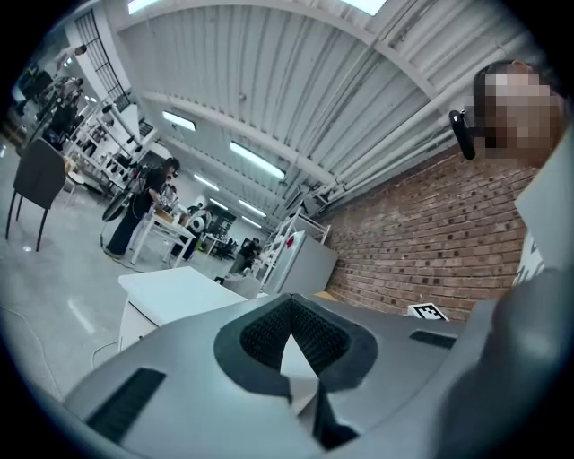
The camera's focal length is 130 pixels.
Measured in 3D, the distance from the point at (318, 141) to the point at (369, 129) is 79 cm.
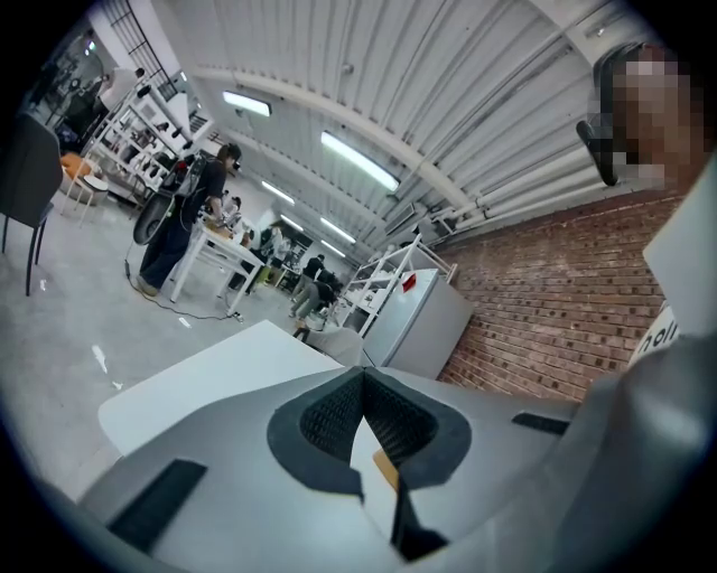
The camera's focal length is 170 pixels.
Measured in 3D, the distance from the point at (375, 274) to the point at (412, 272) is 109 cm.
